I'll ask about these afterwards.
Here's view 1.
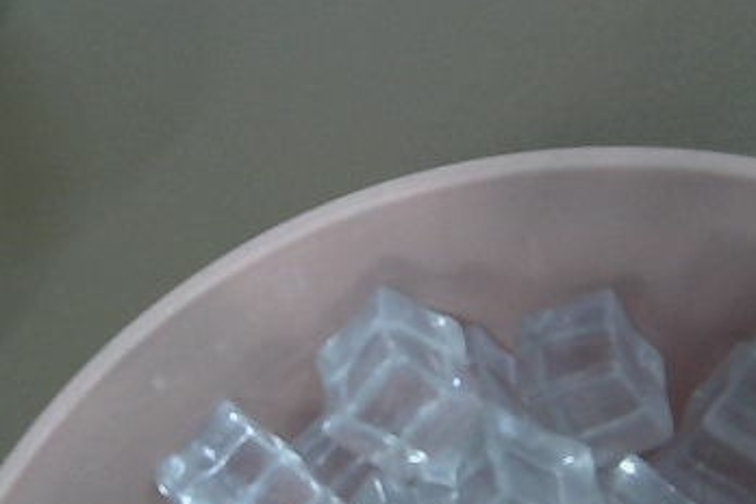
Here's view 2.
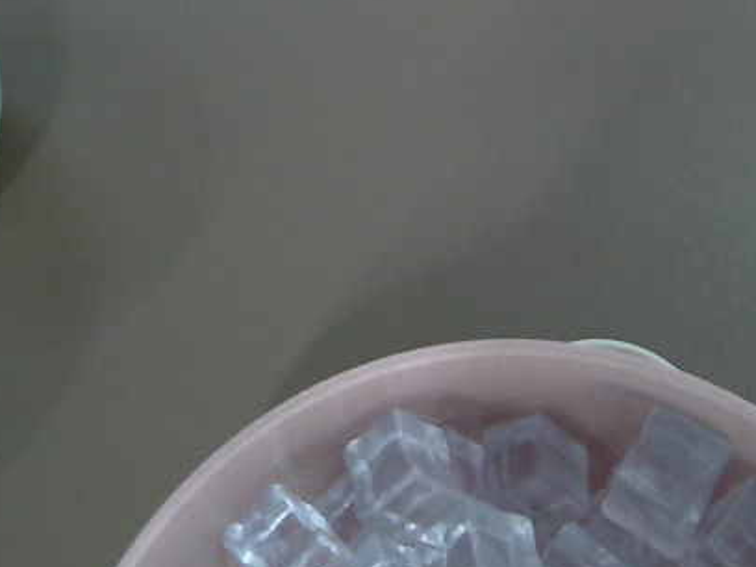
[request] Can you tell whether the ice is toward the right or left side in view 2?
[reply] Right.
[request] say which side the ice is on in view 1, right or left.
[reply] Right.
